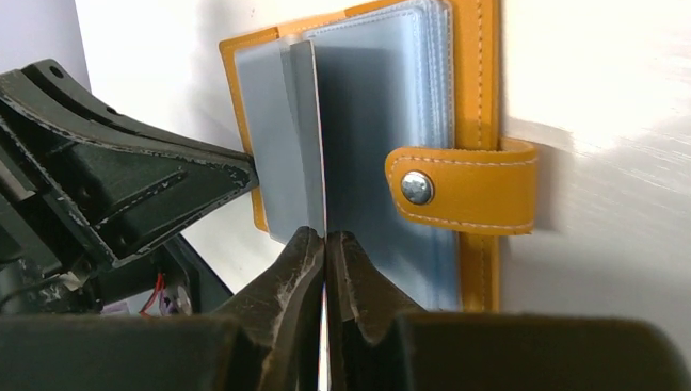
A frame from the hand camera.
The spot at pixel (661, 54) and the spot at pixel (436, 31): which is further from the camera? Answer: spot at pixel (436, 31)
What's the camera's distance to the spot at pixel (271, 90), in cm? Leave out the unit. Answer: 20.3
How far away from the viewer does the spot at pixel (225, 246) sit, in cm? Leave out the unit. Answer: 32.5
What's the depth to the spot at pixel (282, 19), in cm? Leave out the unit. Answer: 20.1
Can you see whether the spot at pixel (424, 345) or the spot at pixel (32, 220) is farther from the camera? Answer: spot at pixel (32, 220)
